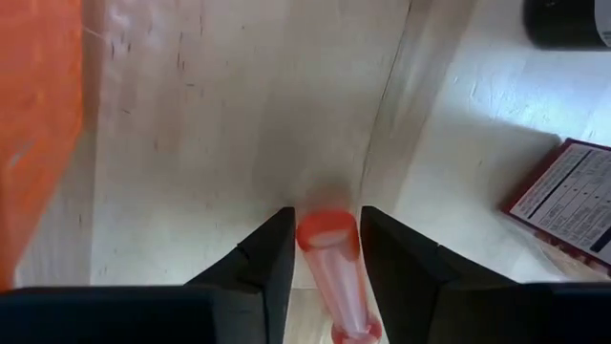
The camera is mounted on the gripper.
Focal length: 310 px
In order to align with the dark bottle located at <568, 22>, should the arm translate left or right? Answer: right
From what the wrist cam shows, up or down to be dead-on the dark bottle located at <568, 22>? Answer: up
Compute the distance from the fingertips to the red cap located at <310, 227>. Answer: ~1.0 cm
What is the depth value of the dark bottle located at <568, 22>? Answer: ~9.0 cm
